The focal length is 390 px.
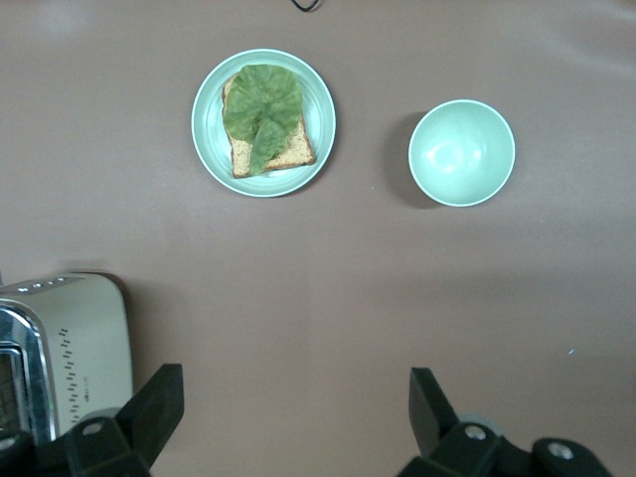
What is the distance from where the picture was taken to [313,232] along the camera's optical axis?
1.843 feet

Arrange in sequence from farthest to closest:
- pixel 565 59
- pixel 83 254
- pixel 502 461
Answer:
pixel 83 254 > pixel 565 59 > pixel 502 461

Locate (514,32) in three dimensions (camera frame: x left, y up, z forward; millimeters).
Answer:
(-265, 288, 523)

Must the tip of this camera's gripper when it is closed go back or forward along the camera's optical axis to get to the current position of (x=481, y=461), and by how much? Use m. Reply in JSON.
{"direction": "back", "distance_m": 0.072}

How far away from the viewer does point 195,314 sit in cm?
58.2

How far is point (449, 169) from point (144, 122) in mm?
441

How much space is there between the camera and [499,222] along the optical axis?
0.549 meters

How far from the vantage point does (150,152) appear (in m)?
0.559

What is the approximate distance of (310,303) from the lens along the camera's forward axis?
1.877 ft

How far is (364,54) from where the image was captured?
0.534m

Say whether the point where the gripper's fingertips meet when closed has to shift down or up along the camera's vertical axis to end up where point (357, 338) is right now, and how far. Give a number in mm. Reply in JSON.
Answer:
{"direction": "down", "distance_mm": 80}

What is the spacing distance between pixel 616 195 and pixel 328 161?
41.0cm

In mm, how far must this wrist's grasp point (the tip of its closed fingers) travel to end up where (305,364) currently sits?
435

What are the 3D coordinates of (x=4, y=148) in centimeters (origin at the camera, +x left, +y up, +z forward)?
(46.8, 13.9, 56.5)

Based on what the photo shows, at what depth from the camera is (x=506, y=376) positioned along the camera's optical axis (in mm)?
571

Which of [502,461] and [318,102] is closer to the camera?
[502,461]

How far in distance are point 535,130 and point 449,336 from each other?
1.039ft

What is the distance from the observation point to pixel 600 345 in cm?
56.1

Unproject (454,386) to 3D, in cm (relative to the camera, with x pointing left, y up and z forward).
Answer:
(-20.0, -21.5, 57.5)

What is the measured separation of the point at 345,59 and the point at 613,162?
1.321ft

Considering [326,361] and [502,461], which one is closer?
[502,461]

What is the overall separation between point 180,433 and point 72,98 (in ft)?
1.743

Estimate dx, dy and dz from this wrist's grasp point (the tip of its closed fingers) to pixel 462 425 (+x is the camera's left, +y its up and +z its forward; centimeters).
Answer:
(-5.1, 1.0, -5.5)

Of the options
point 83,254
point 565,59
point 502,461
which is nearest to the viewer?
point 502,461

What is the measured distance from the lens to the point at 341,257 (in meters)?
0.564

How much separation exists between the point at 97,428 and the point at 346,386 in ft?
1.692
